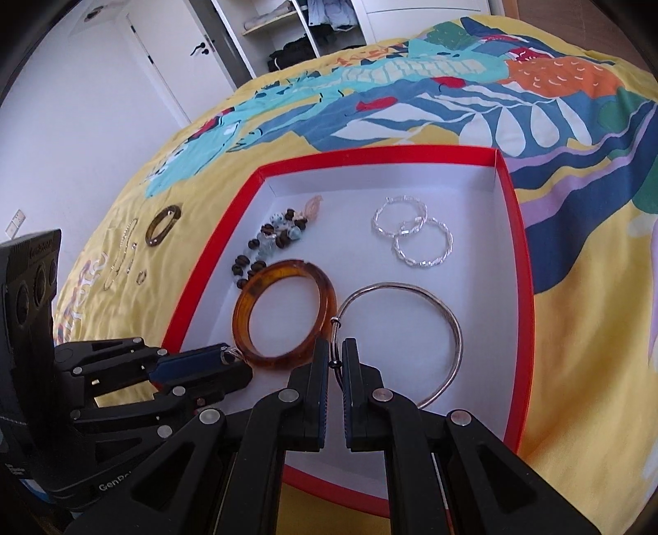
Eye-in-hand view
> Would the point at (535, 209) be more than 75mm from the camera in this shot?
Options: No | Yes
Yes
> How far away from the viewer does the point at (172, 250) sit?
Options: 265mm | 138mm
265mm
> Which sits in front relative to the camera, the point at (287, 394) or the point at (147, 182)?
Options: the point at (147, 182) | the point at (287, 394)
the point at (287, 394)
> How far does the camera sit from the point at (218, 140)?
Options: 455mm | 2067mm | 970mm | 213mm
455mm
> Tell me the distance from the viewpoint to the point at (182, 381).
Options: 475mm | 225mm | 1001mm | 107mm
107mm
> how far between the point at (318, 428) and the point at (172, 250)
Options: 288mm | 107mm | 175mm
288mm
